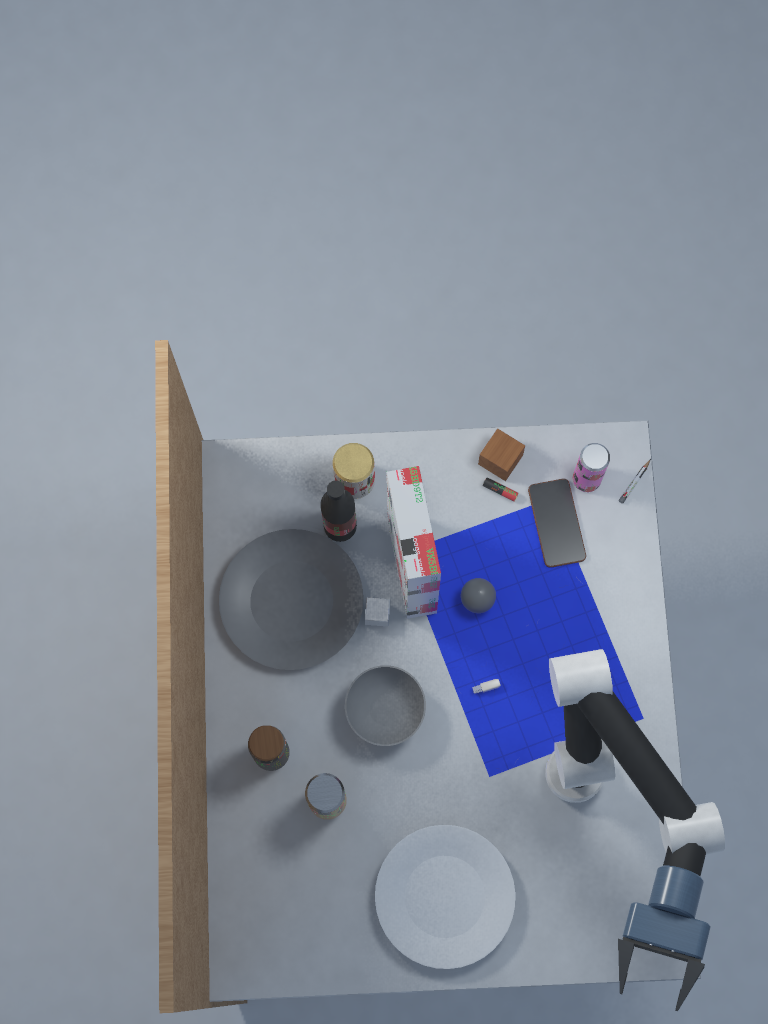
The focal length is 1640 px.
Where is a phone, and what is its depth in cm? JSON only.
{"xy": [557, 523], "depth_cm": 296.4}
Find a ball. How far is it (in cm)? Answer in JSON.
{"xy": [478, 595], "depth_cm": 287.3}
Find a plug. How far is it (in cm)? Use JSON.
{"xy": [487, 686], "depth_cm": 287.6}
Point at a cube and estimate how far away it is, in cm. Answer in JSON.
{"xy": [377, 611], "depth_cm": 288.8}
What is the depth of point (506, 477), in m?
2.971
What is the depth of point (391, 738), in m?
2.846
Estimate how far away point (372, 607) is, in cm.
289.0
